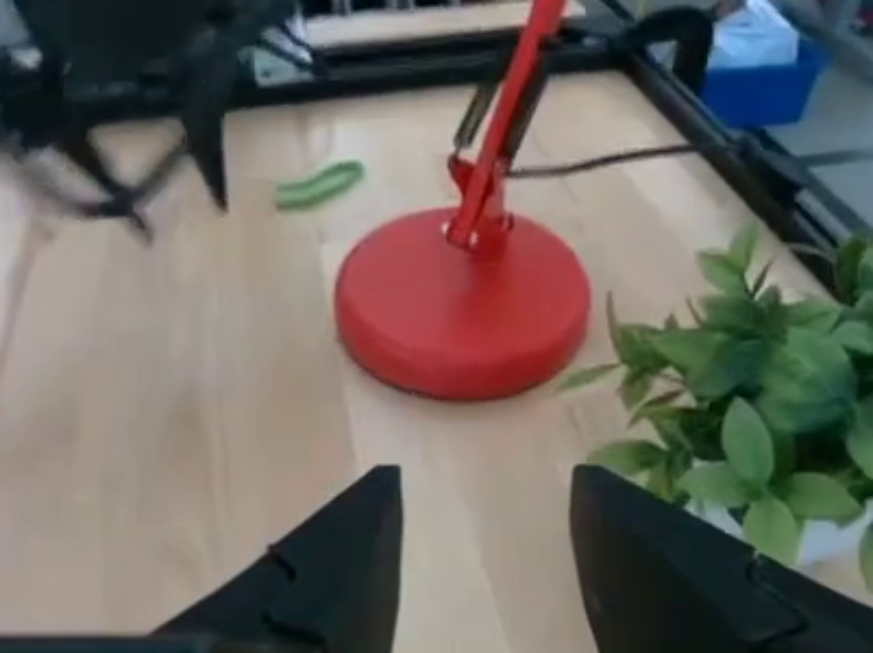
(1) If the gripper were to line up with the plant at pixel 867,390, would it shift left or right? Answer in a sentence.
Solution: For alignment with the plant at pixel 867,390, the direction of travel is right.
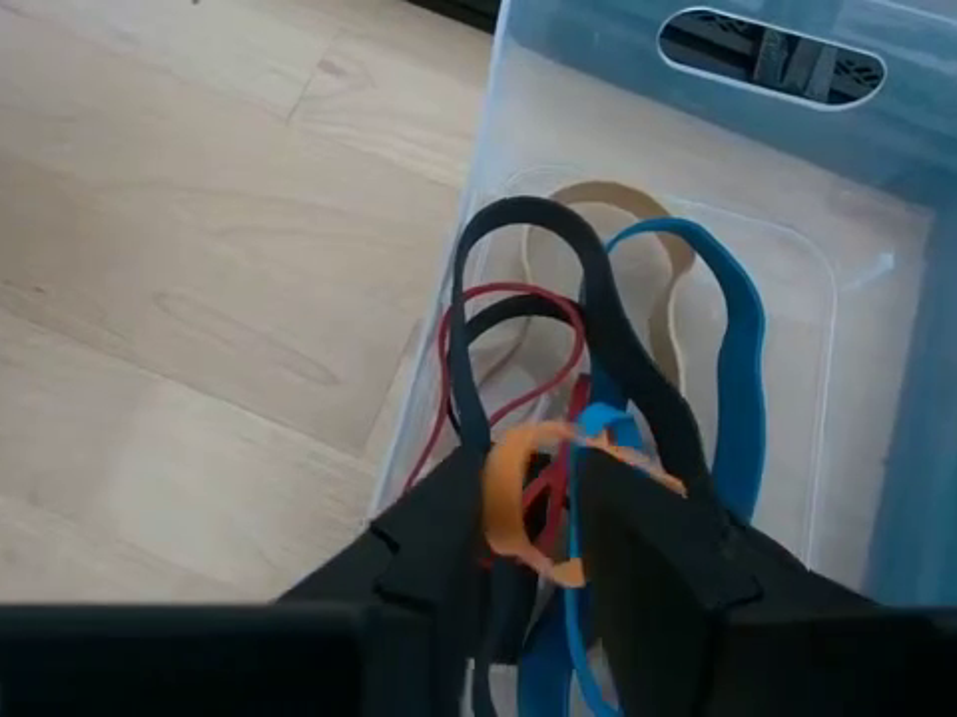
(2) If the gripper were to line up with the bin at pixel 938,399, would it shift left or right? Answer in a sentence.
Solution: For alignment with the bin at pixel 938,399, the direction of travel is right.
